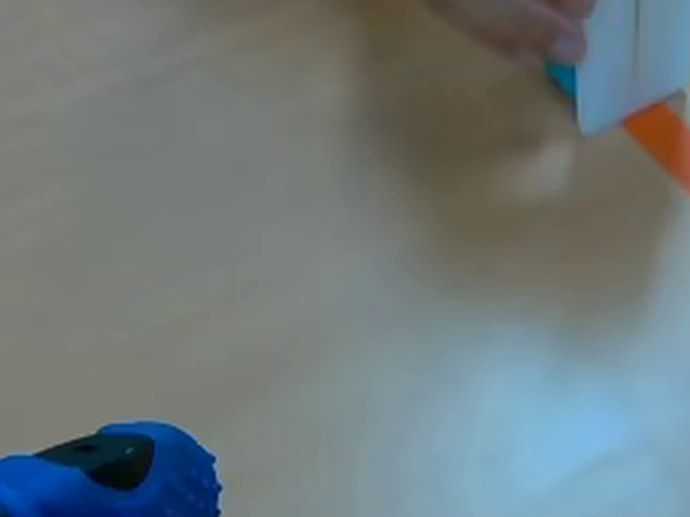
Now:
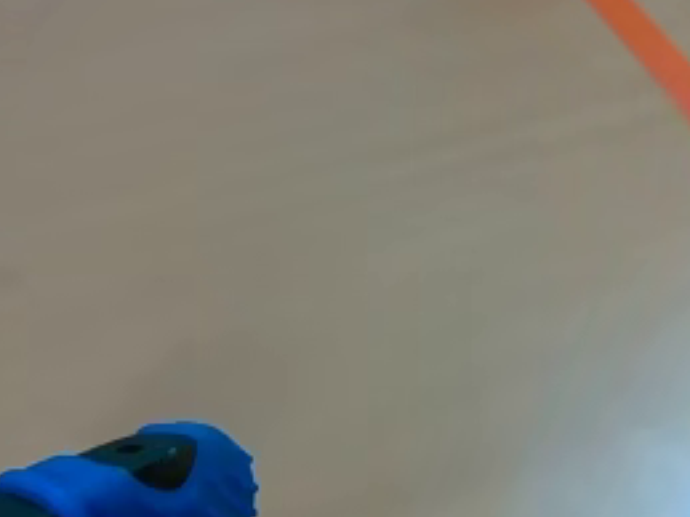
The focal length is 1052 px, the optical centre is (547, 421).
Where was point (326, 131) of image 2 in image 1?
[62, 41]
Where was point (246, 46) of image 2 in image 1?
out of view
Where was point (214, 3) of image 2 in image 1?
out of view
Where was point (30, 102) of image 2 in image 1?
out of view
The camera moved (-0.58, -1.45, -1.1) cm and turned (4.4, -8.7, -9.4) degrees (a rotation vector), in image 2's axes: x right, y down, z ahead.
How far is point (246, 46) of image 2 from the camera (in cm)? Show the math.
In image 1: out of view, so can't triangulate
Estimated depth ≈ 46.7 cm
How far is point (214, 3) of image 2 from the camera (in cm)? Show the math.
In image 1: out of view, so can't triangulate
Estimated depth ≈ 48.8 cm
